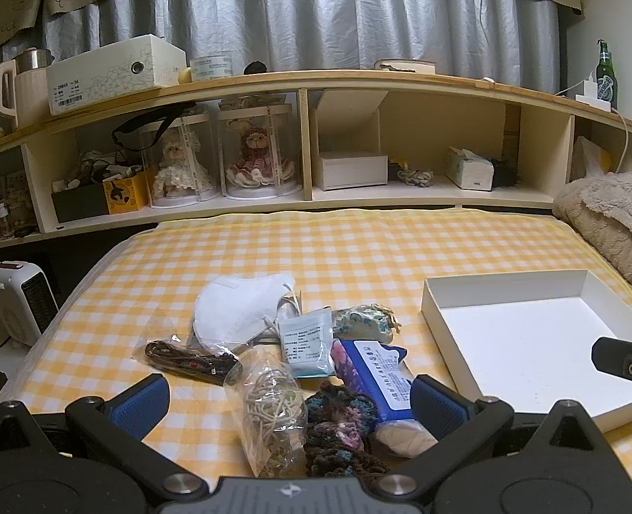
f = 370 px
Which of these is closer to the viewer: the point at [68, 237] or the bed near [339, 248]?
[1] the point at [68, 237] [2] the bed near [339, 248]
2

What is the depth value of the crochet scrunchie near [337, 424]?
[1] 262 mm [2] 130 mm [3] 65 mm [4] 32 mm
1

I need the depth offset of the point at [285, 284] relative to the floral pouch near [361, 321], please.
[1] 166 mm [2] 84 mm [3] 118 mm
2

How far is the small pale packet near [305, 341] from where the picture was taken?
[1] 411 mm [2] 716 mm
1

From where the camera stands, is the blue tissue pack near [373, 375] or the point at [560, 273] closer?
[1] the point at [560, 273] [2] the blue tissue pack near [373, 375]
2

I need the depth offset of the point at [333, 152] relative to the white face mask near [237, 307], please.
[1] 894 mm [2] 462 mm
2

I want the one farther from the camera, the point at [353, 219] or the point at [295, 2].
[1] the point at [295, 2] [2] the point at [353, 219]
1

